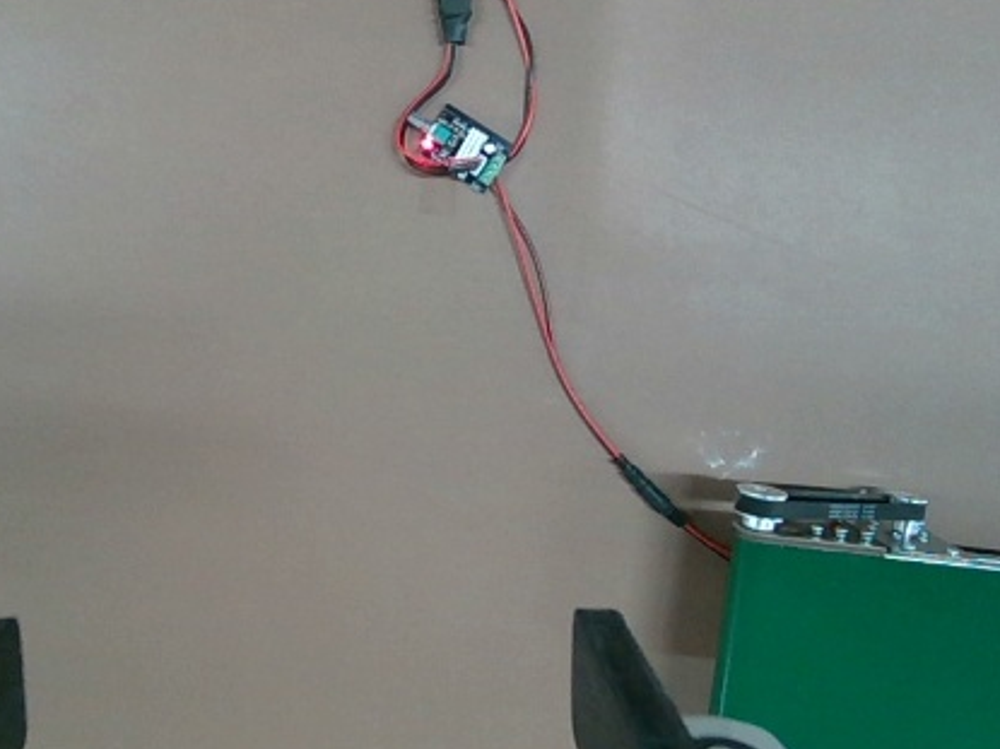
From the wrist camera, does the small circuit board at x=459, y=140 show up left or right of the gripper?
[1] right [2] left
1
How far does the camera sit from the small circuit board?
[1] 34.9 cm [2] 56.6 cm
2
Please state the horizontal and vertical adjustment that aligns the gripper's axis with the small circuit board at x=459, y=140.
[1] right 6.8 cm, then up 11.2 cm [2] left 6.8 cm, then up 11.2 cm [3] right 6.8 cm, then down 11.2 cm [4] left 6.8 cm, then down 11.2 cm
1
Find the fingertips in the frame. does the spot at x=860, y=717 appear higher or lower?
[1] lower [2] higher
1
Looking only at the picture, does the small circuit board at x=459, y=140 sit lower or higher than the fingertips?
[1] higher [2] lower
1
